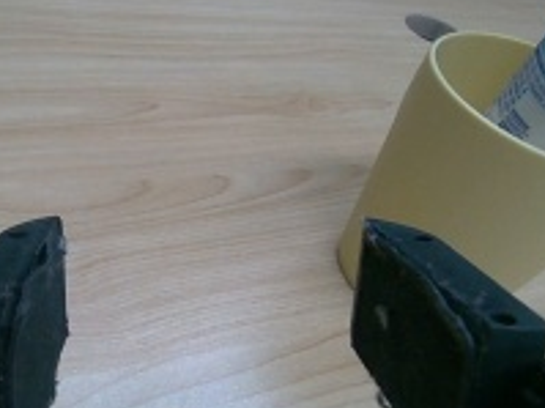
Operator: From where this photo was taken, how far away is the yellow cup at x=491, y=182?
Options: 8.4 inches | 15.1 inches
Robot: 8.4 inches
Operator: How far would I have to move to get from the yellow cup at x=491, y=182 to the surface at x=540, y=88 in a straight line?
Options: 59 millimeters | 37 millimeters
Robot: 37 millimeters
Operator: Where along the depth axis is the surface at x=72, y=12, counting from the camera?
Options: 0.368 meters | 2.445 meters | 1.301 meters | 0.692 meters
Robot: 0.368 meters
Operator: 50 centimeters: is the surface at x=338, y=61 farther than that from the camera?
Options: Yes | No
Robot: No
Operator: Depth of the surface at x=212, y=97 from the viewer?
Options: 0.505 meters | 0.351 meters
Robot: 0.351 meters
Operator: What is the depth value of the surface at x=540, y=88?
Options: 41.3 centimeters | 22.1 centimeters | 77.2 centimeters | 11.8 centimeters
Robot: 22.1 centimeters
